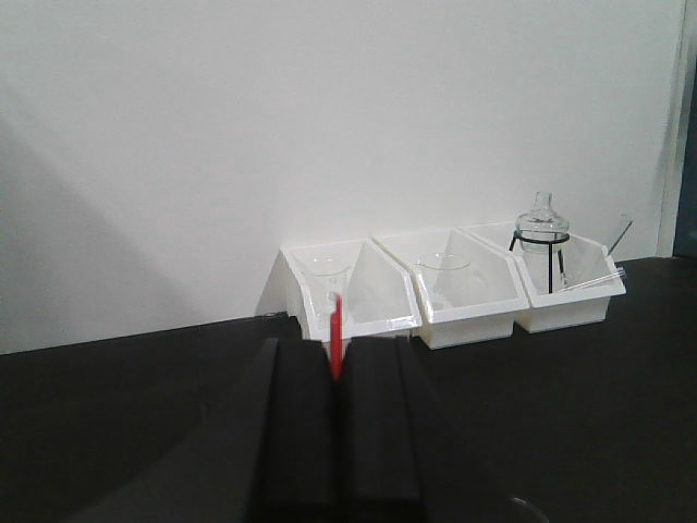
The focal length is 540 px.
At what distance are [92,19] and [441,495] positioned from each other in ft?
2.629

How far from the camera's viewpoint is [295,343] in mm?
113

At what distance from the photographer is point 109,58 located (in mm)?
738

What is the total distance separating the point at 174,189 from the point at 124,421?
0.336 metres

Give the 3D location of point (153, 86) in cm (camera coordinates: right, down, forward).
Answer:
(-25.8, -21.3, 76.1)

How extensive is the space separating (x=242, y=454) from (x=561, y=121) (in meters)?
0.991

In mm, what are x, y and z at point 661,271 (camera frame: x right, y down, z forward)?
(605, 64, 1005)

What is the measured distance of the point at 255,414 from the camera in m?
0.087

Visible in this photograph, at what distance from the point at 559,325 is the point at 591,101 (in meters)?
0.418

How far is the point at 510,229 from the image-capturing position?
96.7 centimetres

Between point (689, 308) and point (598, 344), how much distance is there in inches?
8.64

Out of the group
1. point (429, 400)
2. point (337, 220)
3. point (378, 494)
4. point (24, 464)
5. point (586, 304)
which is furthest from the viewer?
point (337, 220)

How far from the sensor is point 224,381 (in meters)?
0.700

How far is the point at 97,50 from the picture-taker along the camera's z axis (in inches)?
28.80

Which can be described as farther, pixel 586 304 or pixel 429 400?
pixel 586 304

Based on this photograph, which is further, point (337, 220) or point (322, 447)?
point (337, 220)

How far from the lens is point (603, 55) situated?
0.934m

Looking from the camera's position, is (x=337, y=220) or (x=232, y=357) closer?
(x=232, y=357)

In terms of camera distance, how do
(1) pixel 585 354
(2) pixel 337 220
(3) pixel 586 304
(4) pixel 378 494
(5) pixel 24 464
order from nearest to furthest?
(4) pixel 378 494 < (5) pixel 24 464 < (1) pixel 585 354 < (3) pixel 586 304 < (2) pixel 337 220

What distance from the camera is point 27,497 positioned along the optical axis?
0.517m

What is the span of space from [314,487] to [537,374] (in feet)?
2.225

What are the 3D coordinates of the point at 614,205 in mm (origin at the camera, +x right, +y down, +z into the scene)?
(529, -61, 1027)

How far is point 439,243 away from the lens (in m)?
0.937
